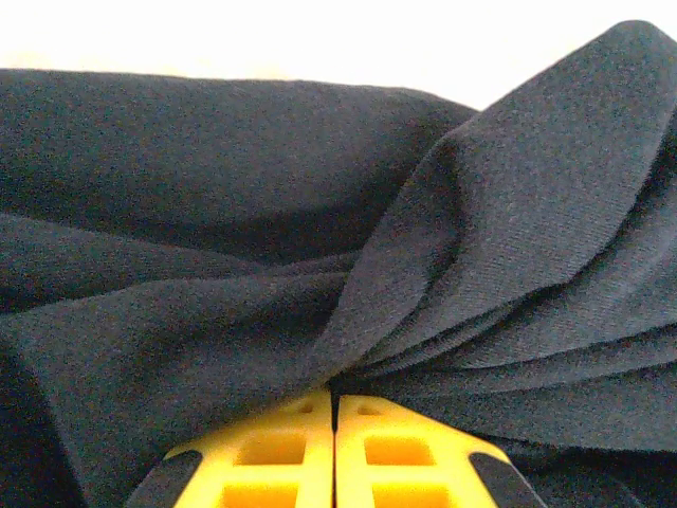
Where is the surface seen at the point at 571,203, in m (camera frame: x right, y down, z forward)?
(0.042, -0.009, 0.073)

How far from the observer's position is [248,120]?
107 millimetres

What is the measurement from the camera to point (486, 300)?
72mm

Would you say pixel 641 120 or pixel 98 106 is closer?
pixel 641 120

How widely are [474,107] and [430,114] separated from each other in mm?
55

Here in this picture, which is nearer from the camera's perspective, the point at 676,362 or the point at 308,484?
the point at 308,484

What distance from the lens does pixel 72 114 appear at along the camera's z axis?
0.101 metres

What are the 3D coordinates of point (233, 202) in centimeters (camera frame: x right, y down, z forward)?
(-2.5, -1.4, 10.6)

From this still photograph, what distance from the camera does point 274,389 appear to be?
0.071m

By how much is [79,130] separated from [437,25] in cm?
12.7

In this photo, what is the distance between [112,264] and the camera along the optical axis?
94 millimetres

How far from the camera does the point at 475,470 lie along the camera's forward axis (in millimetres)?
60

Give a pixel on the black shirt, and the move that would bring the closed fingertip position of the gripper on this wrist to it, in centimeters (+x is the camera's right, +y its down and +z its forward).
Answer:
[190, 212], offset (-3.6, -4.6, 1.1)

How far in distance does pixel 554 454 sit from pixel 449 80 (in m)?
0.128

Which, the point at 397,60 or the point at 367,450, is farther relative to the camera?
the point at 397,60

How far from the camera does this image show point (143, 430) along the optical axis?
0.227 ft

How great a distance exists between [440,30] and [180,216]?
119 millimetres

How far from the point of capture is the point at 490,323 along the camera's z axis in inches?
2.97
